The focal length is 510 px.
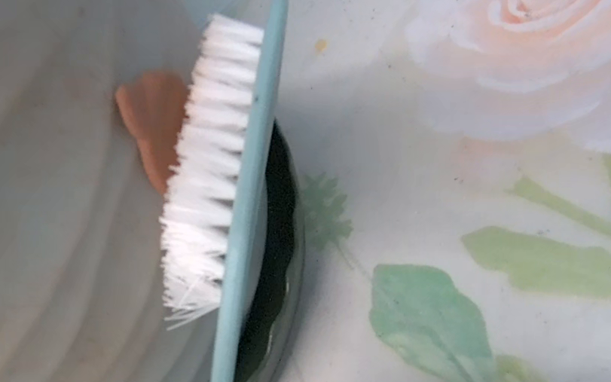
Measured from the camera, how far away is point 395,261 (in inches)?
7.75

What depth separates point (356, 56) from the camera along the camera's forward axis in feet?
0.83

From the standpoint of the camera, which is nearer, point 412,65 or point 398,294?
point 398,294

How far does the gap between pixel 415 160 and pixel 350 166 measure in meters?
0.02

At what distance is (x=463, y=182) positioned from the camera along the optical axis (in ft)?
0.67

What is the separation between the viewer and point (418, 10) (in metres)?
0.25

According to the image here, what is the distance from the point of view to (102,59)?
4.28 inches

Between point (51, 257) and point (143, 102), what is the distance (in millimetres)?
40

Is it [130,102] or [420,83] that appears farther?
[420,83]

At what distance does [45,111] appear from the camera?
0.309 feet

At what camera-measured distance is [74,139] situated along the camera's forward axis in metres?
0.10

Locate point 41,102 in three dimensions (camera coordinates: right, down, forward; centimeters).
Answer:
(-5.1, -1.6, 9.4)

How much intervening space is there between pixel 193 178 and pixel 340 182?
119mm

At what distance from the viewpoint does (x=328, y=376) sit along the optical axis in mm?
181

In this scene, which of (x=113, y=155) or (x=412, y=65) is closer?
(x=113, y=155)

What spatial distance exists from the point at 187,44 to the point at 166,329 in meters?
0.07

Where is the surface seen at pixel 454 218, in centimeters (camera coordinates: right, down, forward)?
(5.1, 1.1, 19.9)
